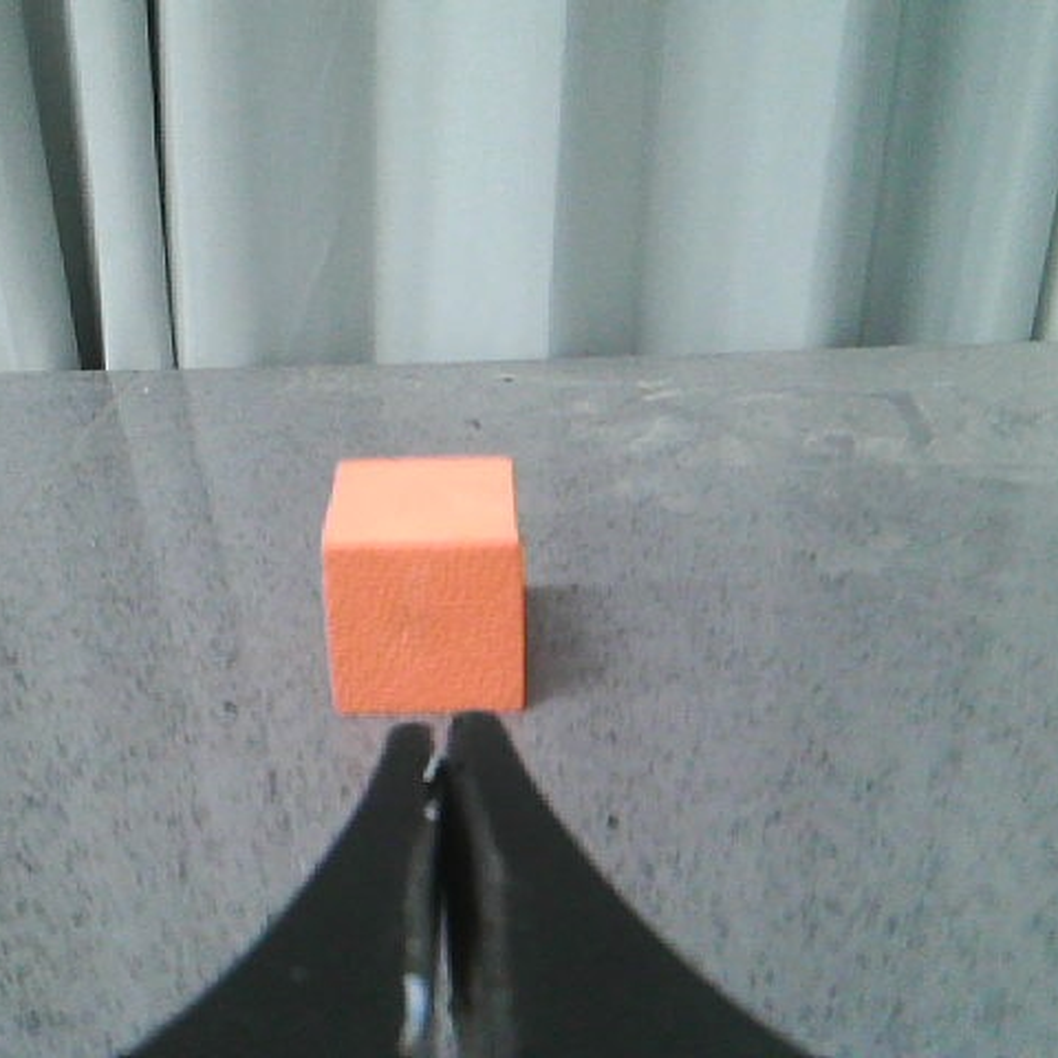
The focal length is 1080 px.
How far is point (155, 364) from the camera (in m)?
0.672
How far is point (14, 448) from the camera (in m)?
0.554
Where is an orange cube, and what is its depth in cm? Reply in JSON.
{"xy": [426, 560], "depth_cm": 31.4}
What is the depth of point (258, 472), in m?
0.519
